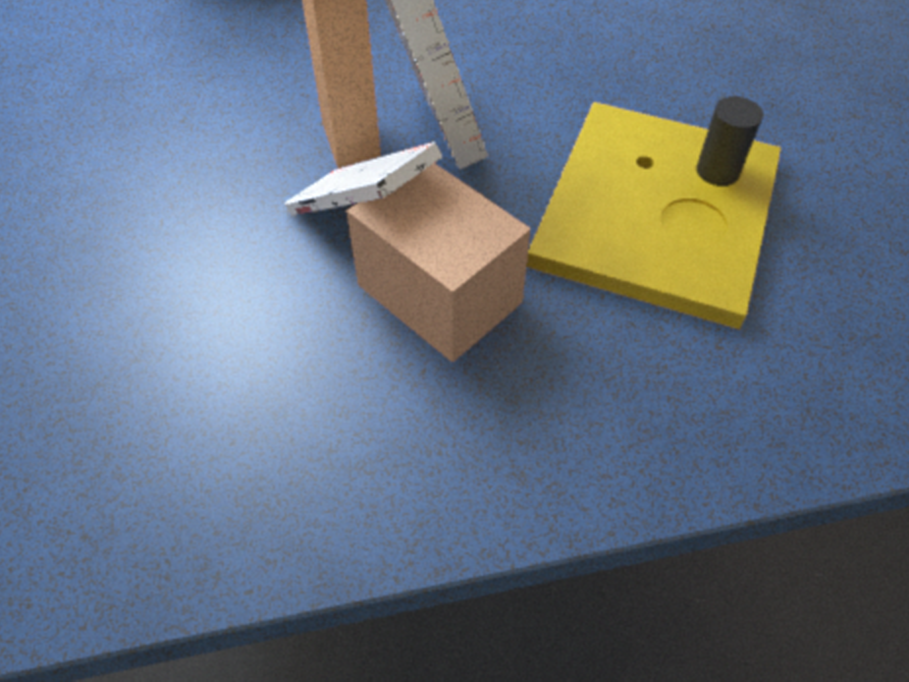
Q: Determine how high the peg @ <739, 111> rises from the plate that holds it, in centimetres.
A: 5.6
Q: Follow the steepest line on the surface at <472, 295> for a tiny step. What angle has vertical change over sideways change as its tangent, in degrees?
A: 90
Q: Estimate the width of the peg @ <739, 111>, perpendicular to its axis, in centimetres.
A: 3.3
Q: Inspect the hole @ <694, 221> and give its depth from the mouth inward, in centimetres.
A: 0.3
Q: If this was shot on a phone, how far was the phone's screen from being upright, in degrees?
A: 55
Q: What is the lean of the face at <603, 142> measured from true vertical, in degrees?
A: 90
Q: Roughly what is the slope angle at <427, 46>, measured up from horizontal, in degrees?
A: 90
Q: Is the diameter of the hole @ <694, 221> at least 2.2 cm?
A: Yes
